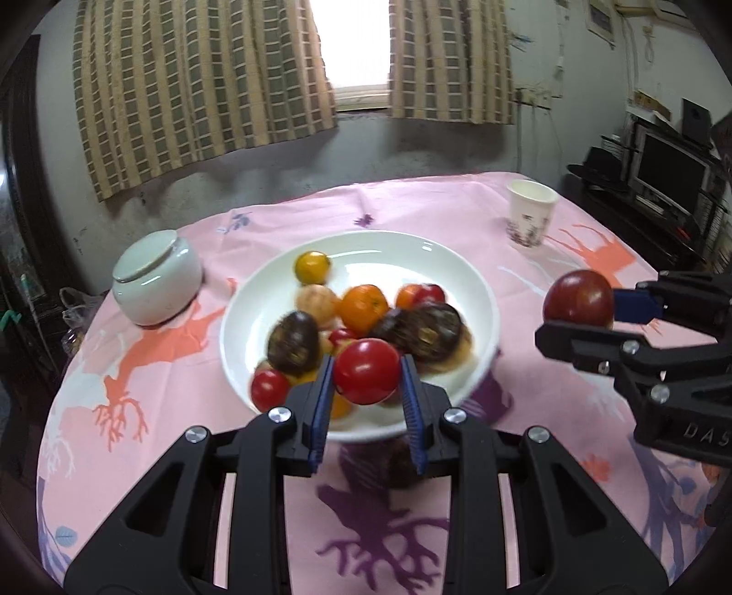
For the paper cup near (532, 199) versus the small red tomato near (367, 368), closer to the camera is the small red tomato.
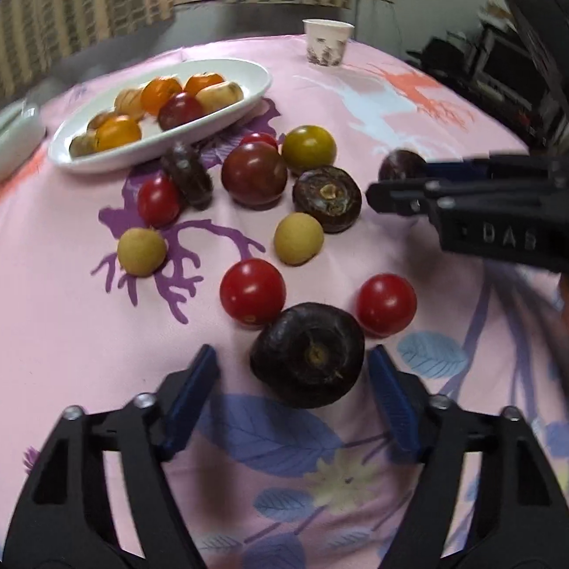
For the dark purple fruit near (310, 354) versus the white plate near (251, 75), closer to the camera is the dark purple fruit.
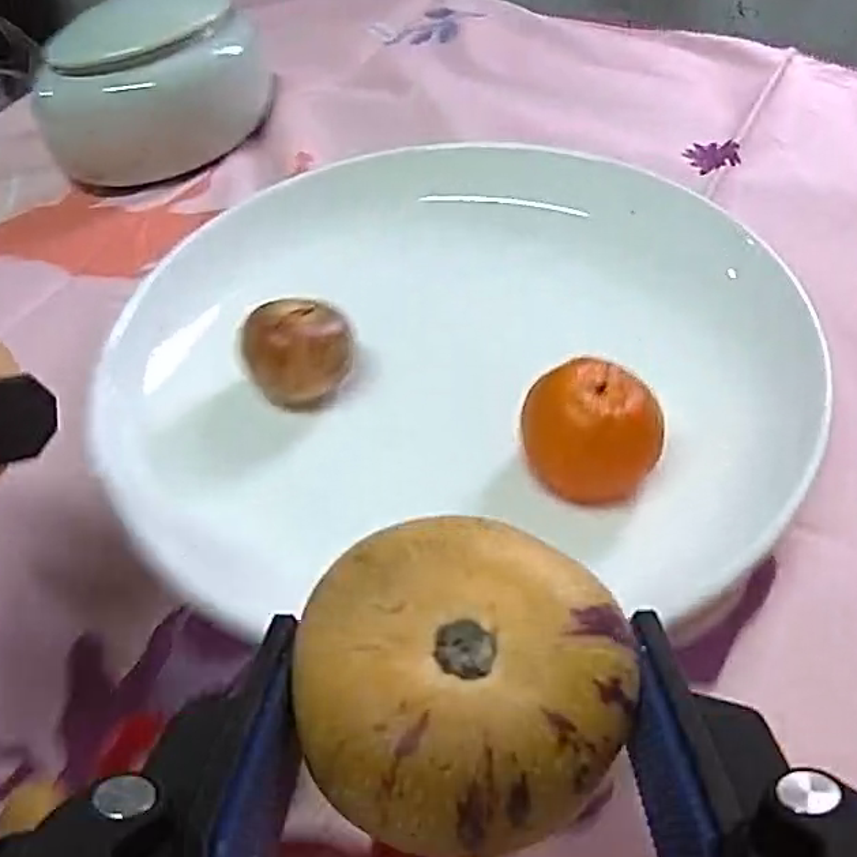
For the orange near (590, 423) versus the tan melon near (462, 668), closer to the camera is the tan melon.
